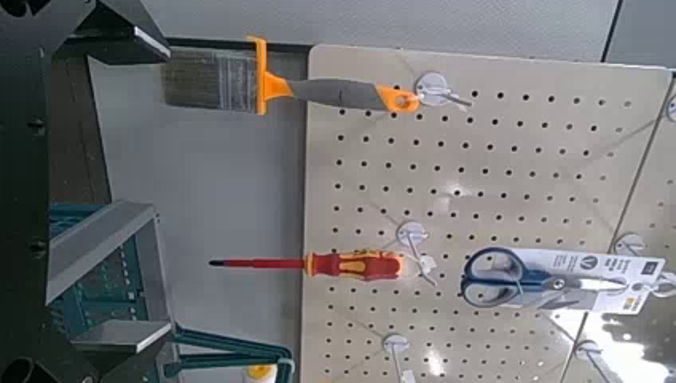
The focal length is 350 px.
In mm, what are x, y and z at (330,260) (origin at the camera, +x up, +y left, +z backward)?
(-67, 10, -356)

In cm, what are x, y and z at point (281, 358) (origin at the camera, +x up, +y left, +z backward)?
(-15.3, 5.5, -32.4)

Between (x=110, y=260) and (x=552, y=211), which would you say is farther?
(x=552, y=211)

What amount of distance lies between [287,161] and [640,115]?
412 millimetres

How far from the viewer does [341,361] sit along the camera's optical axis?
20.07 inches

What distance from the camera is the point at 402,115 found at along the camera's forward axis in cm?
39.0

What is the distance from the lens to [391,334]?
1.617 ft

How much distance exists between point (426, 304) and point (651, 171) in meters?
0.317

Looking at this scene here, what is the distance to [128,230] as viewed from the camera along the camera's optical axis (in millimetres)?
239

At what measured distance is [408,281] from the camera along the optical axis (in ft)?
1.519

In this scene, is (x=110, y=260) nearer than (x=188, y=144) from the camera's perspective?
Yes

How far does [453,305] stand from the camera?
47.6 centimetres

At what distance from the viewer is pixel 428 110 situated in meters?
0.388

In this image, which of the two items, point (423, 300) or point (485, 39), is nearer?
point (485, 39)

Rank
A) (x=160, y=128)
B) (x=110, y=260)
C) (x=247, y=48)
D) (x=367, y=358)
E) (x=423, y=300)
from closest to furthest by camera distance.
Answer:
1. (x=110, y=260)
2. (x=247, y=48)
3. (x=160, y=128)
4. (x=423, y=300)
5. (x=367, y=358)

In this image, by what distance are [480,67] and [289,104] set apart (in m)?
0.218

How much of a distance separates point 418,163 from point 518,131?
119 millimetres

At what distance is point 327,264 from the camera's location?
14.02 inches

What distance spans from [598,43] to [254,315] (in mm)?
572

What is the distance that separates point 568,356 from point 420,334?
229 millimetres

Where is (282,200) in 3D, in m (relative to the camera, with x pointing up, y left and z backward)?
(-0.006, 0.075, -0.455)

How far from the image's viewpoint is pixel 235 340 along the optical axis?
0.327 metres

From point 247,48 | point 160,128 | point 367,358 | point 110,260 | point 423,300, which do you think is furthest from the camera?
point 367,358
